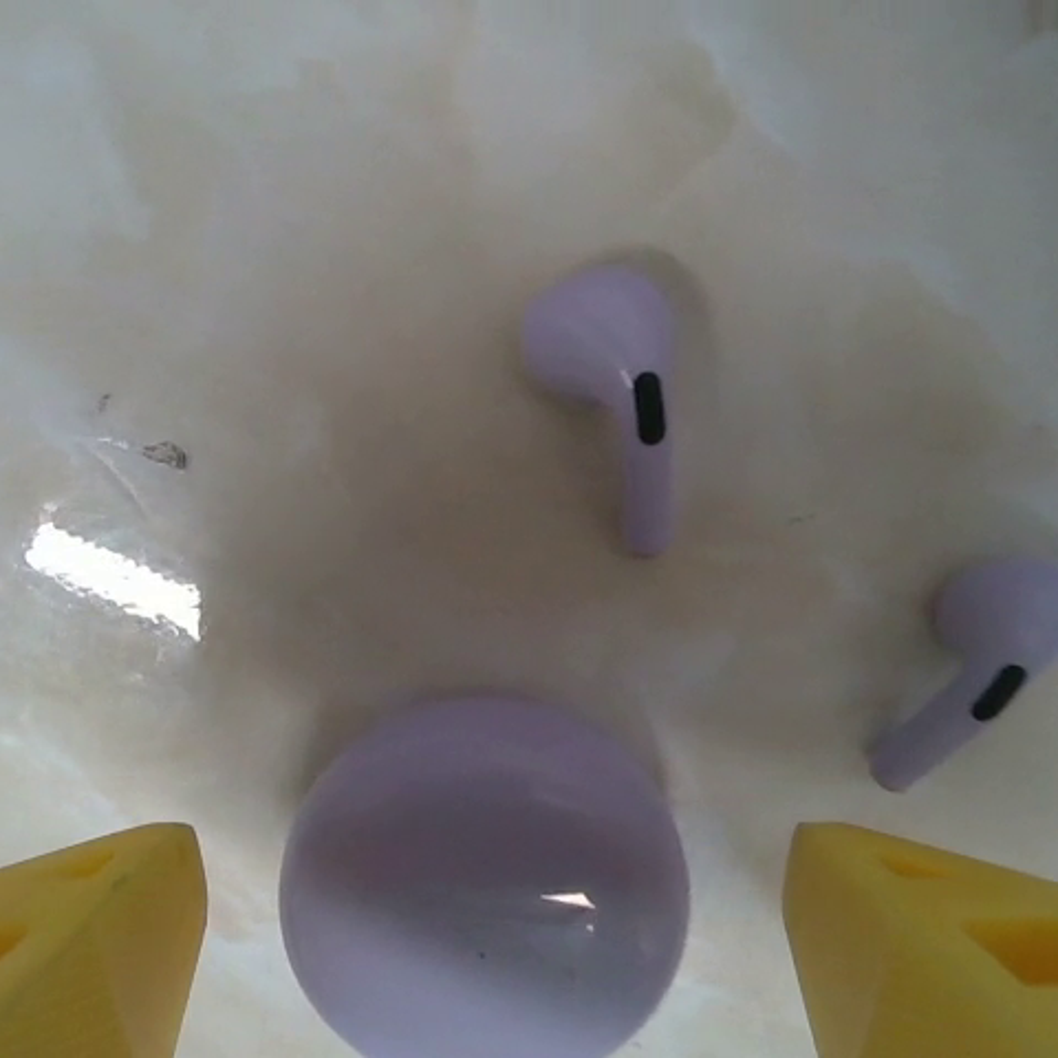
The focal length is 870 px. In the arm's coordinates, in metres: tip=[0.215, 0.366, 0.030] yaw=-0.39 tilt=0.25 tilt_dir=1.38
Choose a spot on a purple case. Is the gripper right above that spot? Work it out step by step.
Purple case: pixel (486, 895)
Going straight down, the gripper lands at: (496, 850)
Error right in the picture ~ -0.001 m
Error up in the picture ~ -0.005 m
Picture right, in the arm's axes = (cos(yaw), sin(yaw)) = (cos(-0.39), sin(-0.39)) = (0.925, -0.380)
Picture up, in the arm's axes = (-sin(yaw), cos(yaw)) = (0.380, 0.925)
Move = error right * picture right + error up * picture up = -0.001 * (0.925, -0.380) + (-0.005) * (0.380, 0.925) = (-0.003, -0.004) m
New position = tip + move = (0.215, 0.366) + (-0.003, -0.004) = (0.212, 0.362) m
Length of the move = sqrt((-0.003)**2 + (-0.004)**2) = 0.005 m
Lined up (within 0.02 m)? 0.005 < 0.02, so yes
